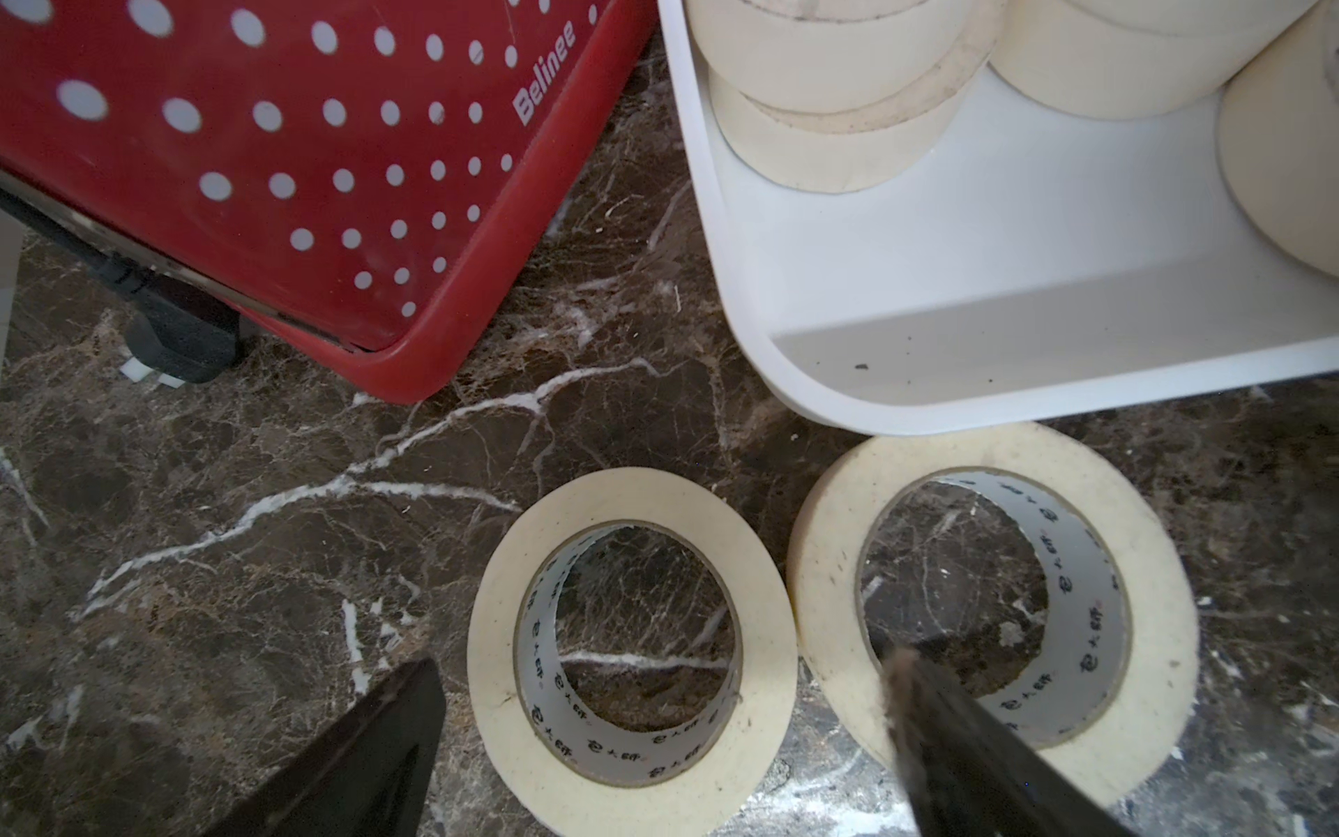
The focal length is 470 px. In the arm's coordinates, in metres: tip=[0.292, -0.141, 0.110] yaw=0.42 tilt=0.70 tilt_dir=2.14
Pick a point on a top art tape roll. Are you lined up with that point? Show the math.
Top art tape roll: pixel (597, 777)
Going straight down, the gripper lands at: (697, 605)
Error right in the image: about -0.033 m
Error up in the image: about -0.047 m
Image right, in the arm's axes = (cos(yaw), sin(yaw)) = (cos(0.42), sin(0.42)) = (0.913, 0.408)
Image up, in the arm's axes = (-sin(yaw), cos(yaw)) = (-0.408, 0.913)
Move = error right * image right + error up * image up = -0.033 * (0.913, 0.408) + (-0.047) * (-0.408, 0.913) = (-0.011, -0.056) m
New position = tip + move = (0.292, -0.141) + (-0.011, -0.056) = (0.281, -0.197) m
Distance to move = sqrt((-0.011)^2 + (-0.056)^2) = 0.057 m
Lined up (within 0.02 m)? 0.057 >= 0.02, so no
